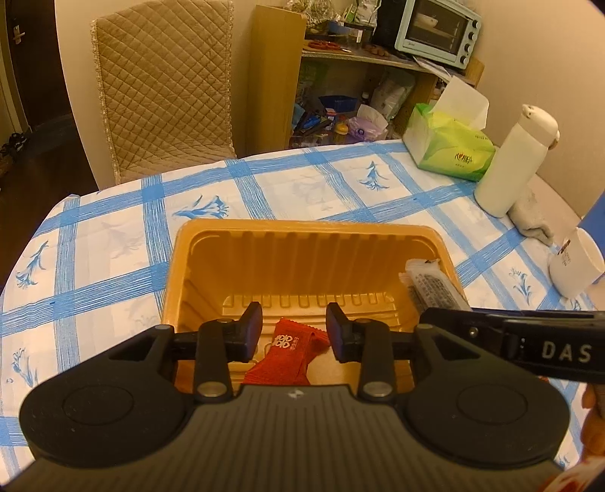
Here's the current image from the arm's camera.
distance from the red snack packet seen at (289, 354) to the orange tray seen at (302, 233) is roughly 9cm
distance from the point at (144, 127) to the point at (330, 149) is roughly 68cm
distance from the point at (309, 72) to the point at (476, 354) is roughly 123cm
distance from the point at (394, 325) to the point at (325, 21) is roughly 93cm
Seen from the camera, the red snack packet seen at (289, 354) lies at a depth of 18cm.
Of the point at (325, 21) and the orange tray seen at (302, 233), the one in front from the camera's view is the orange tray seen at (302, 233).
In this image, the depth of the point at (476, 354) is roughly 7cm.
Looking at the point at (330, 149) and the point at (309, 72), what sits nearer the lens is the point at (330, 149).
